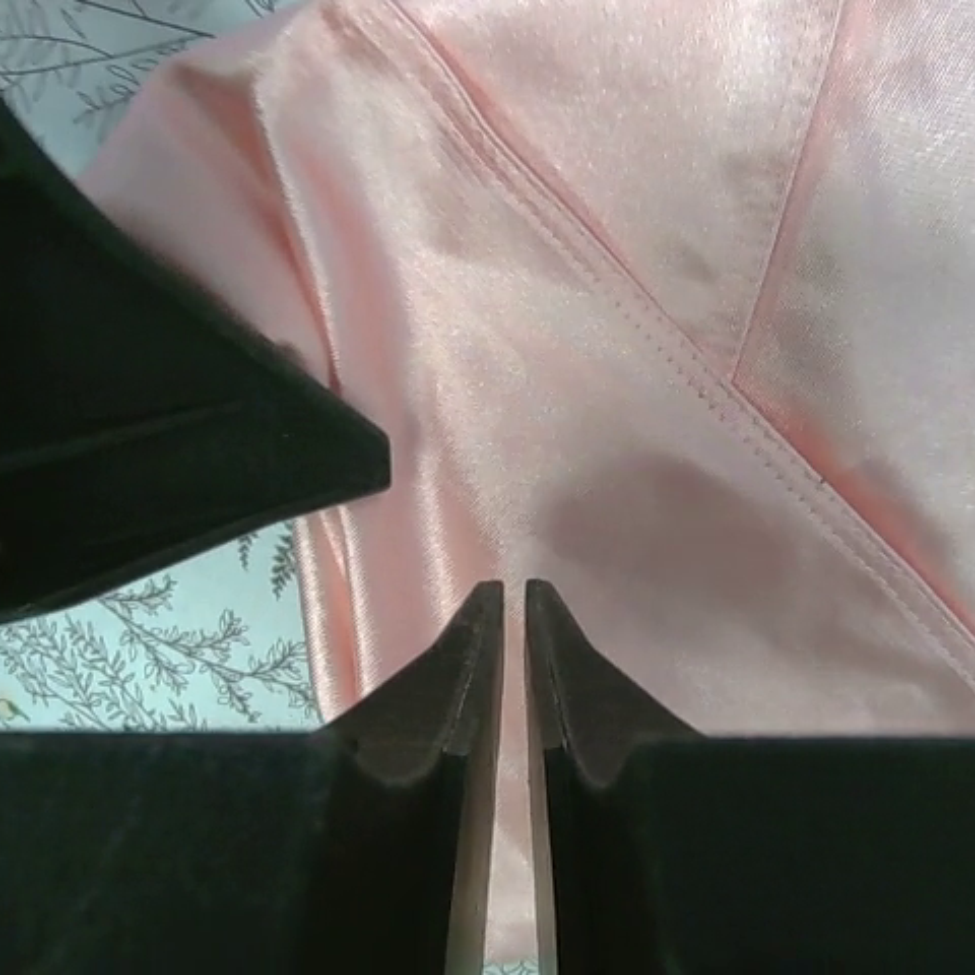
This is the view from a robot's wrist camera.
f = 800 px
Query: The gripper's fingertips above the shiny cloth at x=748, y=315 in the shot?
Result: No.
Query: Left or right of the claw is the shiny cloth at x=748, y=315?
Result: Right.
